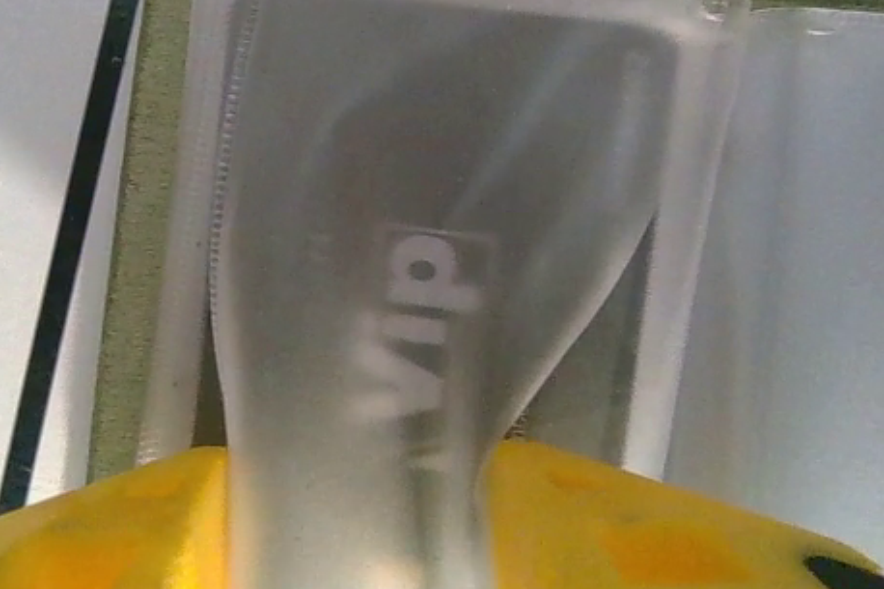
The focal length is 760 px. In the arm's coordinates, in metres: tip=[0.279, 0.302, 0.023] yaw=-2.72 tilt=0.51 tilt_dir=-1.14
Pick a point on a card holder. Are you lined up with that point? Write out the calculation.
Card holder: pixel (139, 217)
Going straight down, the gripper lands at: (359, 486)
Offset right in the picture ≈ -0.029 m
Offset up in the picture ≈ 0.034 m
Picture right, in the arm's axes = (cos(yaw), sin(yaw)) = (cos(-2.72), sin(-2.72)) = (-0.912, -0.409)
Picture up, in the arm's axes = (-sin(yaw), cos(yaw)) = (0.409, -0.912)
Move = offset right × picture right + offset up × picture up = -0.029 × (-0.912, -0.409) + 0.034 × (0.409, -0.912) = (0.040, -0.019) m
Target = tip + move = (0.279, 0.302) + (0.040, -0.019) = (0.319, 0.283) m
Length of the move = √(0.040² + (-0.019)²) = 0.044 m
Lined up (within 0.02 m)? 0.044 ≥ 0.02, so no
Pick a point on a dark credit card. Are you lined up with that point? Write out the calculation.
Dark credit card: pixel (439, 217)
Going straight down, the gripper lands at: (359, 486)
Offset right in the picture ≈ 0.010 m
Offset up in the picture ≈ 0.033 m
Picture right, in the arm's axes = (cos(yaw), sin(yaw)) = (cos(-2.72), sin(-2.72)) = (-0.912, -0.409)
Picture up, in the arm's axes = (-sin(yaw), cos(yaw)) = (0.409, -0.912)
Move = offset right × picture right + offset up × picture up = 0.010 × (-0.912, -0.409) + 0.033 × (0.409, -0.912) = (0.004, -0.034) m
Target = tip + move = (0.279, 0.302) + (0.004, -0.034) = (0.283, 0.268) m
Length of the move = √(0.004² + (-0.034)²) = 0.034 m
Lined up (within 0.02 m)? 0.034 ≥ 0.02, so no
